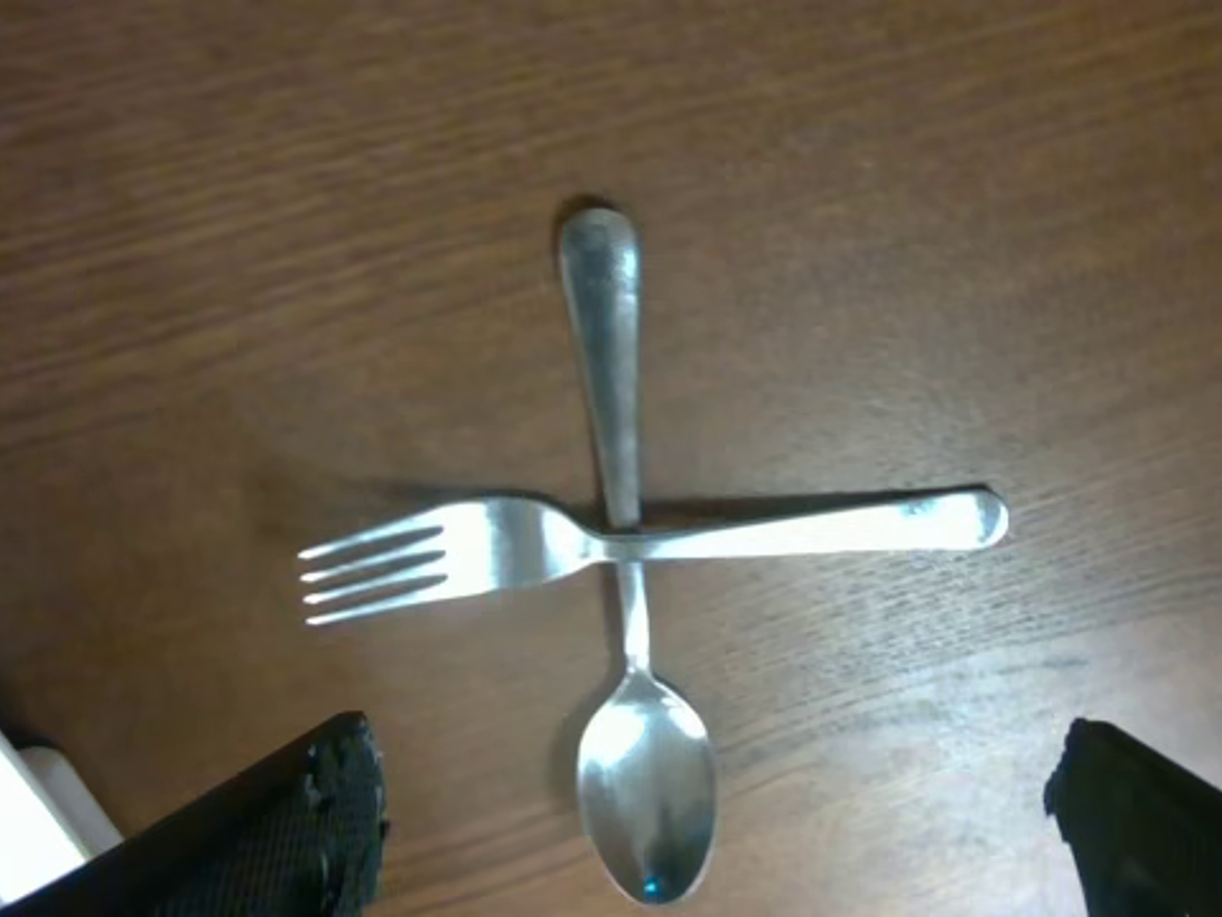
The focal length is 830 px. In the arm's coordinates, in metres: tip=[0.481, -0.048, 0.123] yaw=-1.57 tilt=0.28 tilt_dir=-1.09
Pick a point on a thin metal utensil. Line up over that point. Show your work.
Thin metal utensil: pixel (479, 546)
Where the gripper would land: (598, 450)
Offset right in the image ≈ -0.031 m
Offset up in the image ≈ -0.024 m
Image right, in the arm's axes = (cos(yaw), sin(yaw)) = (cos(-1.57), sin(-1.57)) = (0.001, -1.000)
Image up, in the arm's axes = (-sin(yaw), cos(yaw)) = (1.000, 0.001)
Move = offset right · image right + offset up · image up = -0.031 · (0.001, -1.000) + (-0.024) · (1.000, 0.001) = (-0.024, 0.031) m
Target = tip + move = (0.481, -0.048) + (-0.024, 0.031) = (0.457, -0.017) m
Distance to move = √((-0.024)² + 0.031²) = 0.039 m
Lined up to begin with (within 0.02 m)? 0.039 ≥ 0.02, so no
